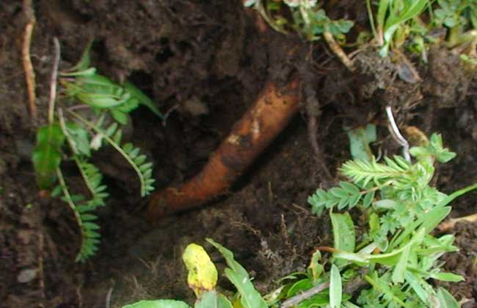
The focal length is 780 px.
Input: the brown root, width
No need to be exact. Reply in plain English.
Output: About 2 centimetres.
Input: Tell me the distance between the camera and the brown root. No need to be exact. Reply in plain English.
Output: 49 centimetres, roughly.
Input: Find the bigger object: the green leaf at 48,155 or the brown root. Reply in plain English.
Output: The bigger one is the brown root.
Input: Tell me the distance from the viewpoint to the green leaf at 48,155. No need to be exact. Reply in plain English.
Output: It's roughly 46 centimetres from the lens.
Input: Quick question, how long is the white twig at 53,81? No need to be exact. Reply in plain English.
Output: About 5 centimetres.
Input: Report the depth value at the white twig at 53,81. No need to be exact. Reply in plain English.
Output: Somewhere near 46 centimetres.
Input: Find the distance between the fern-like leaf at 81,219 and the camera. No need to be exact. Reply in plain English.
Output: I'd say 47 centimetres.
